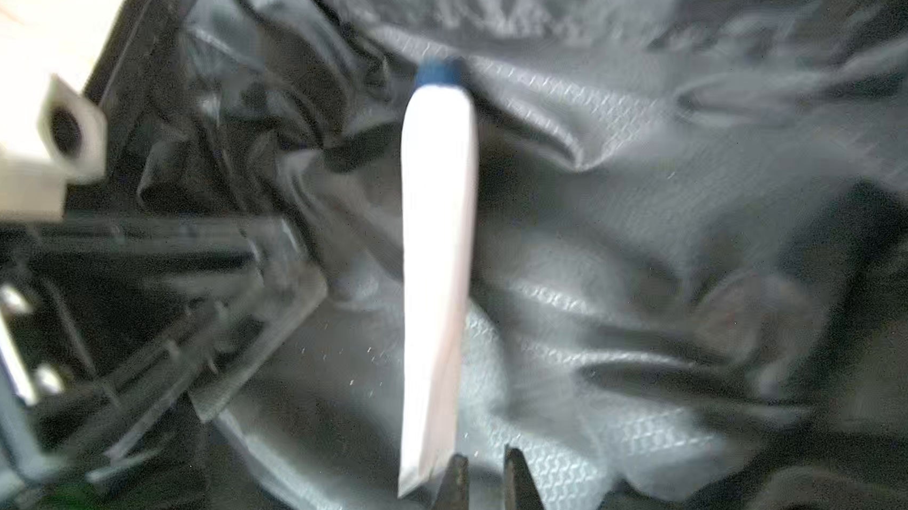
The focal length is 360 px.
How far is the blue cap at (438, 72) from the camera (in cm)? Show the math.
True span ≈ 2.3 cm
Endpoints: (415, 75), (460, 71)
Span in pixels = sqrt((460 - 415)^2 + (75 - 71)^2) = 45 px
Distance from the camera = focal length * true span / span in pixels = 360 * 2.3 / 45 = 18.4 cm
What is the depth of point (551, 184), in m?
0.18
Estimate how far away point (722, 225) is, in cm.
13.4
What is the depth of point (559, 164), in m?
0.18
